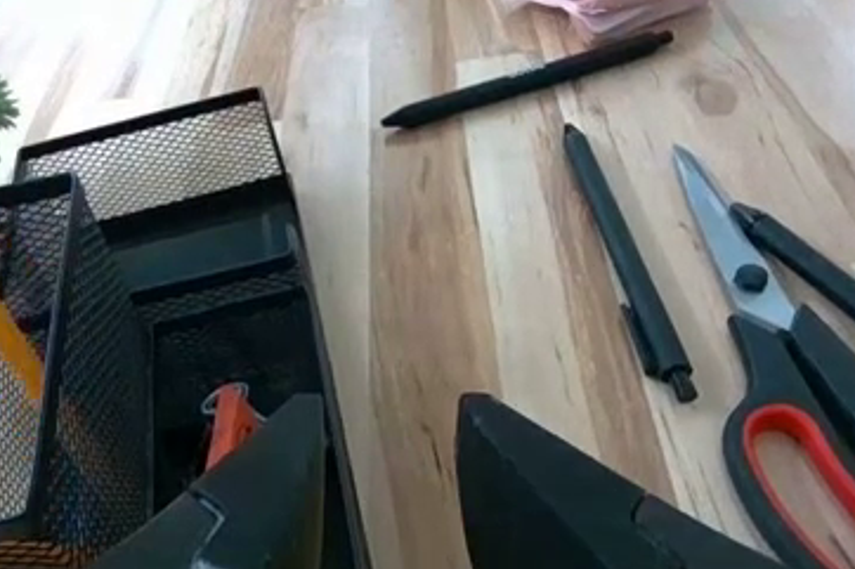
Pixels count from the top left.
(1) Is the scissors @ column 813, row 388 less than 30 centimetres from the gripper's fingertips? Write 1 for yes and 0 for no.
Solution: 1
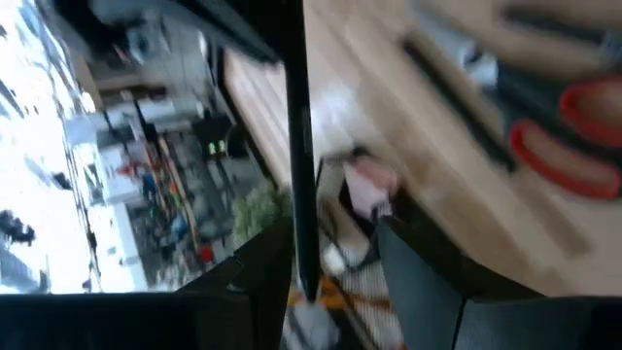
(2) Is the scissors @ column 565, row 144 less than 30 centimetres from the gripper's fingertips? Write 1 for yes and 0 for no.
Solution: 1
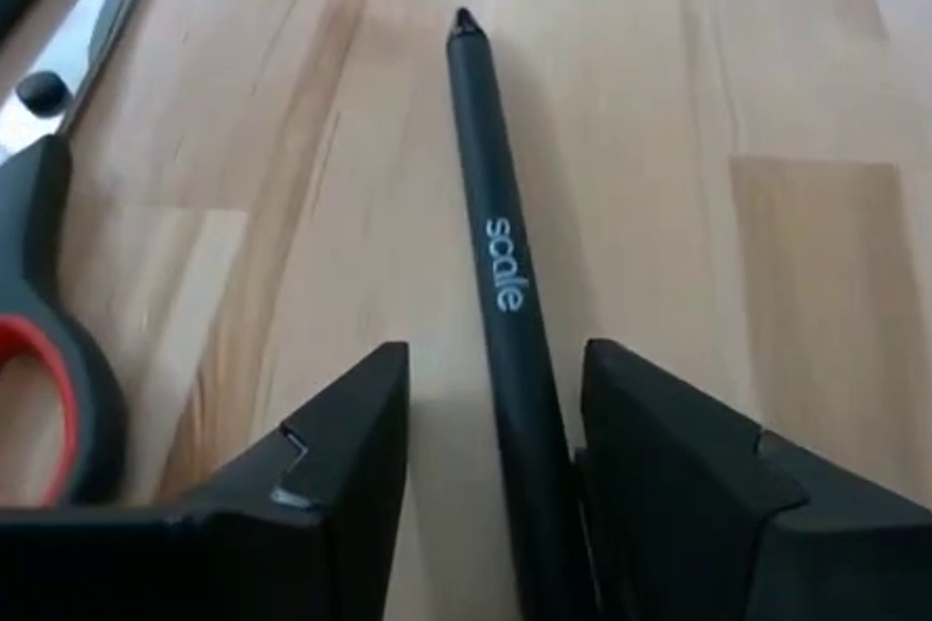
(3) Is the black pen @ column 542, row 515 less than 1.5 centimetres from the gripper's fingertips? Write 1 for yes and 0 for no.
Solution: 0
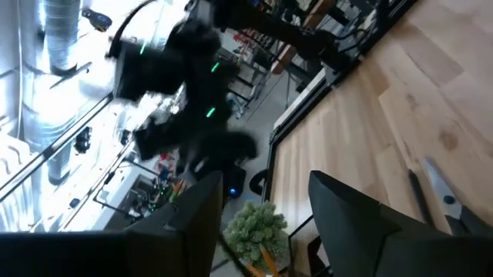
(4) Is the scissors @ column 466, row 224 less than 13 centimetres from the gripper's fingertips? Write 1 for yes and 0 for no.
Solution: 0
